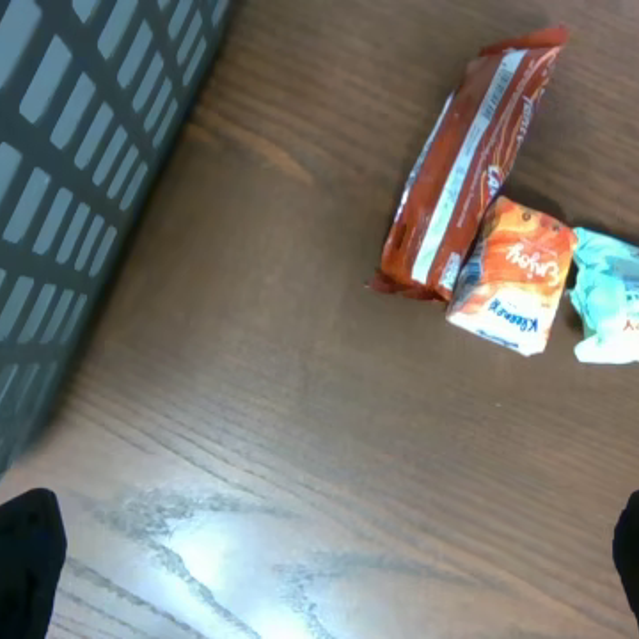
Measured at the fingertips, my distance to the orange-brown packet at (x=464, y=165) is 26 centimetres.
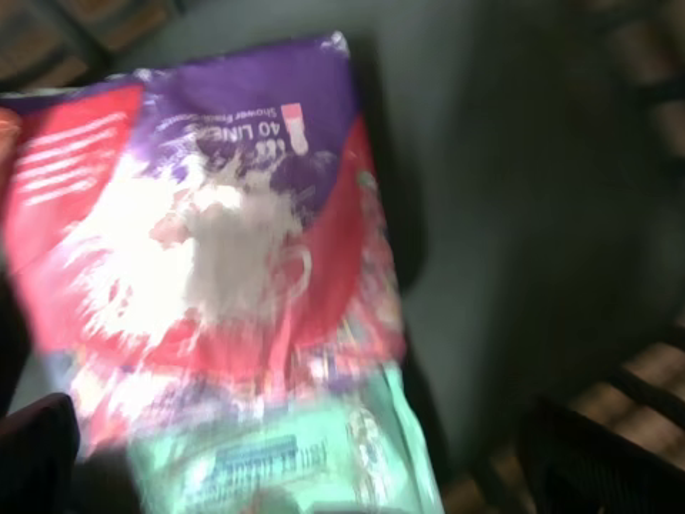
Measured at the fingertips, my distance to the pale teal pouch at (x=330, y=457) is 9 centimetres.
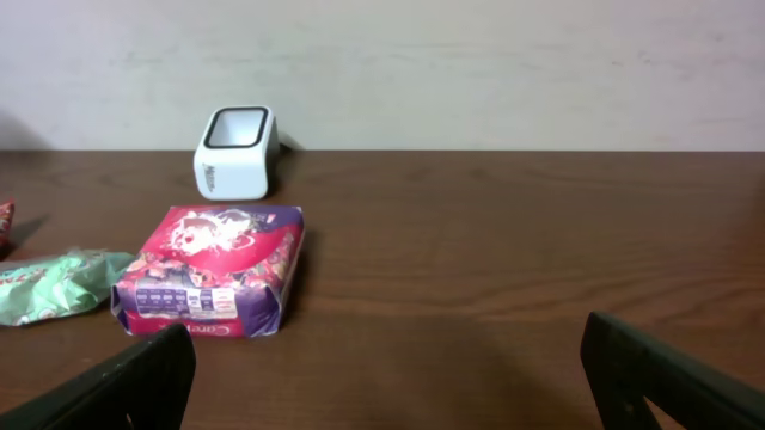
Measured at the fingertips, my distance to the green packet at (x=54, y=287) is 33 centimetres.
